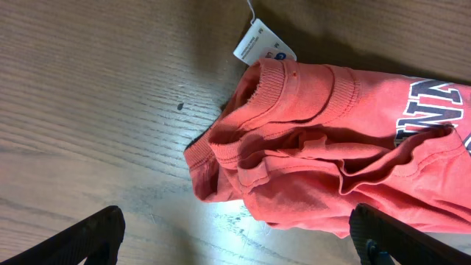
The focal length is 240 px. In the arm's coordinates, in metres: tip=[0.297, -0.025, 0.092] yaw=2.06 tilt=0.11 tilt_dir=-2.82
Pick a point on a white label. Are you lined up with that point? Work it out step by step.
White label: at (260, 39)
Where the gripper would land: (234, 151)
Offset right in the image ≈ 0.019 m
Offset up in the image ≈ 0.069 m
Image right, in the arm's axes = (cos(yaw), sin(yaw)) = (cos(2.06), sin(2.06)) = (-0.470, 0.883)
Image up, in the arm's axes = (-sin(yaw), cos(yaw)) = (-0.883, -0.470)
Move = offset right × image right + offset up × image up = 0.019 × (-0.470, 0.883) + 0.069 × (-0.883, -0.470) = (-0.070, -0.016) m
Target = tip + move = (0.297, -0.025) + (-0.070, -0.016) = (0.227, -0.041) m
Length of the move = √((-0.070)² + (-0.016)²) = 0.072 m
Lined up (within 0.02 m)? 0.072 ≥ 0.02, so no
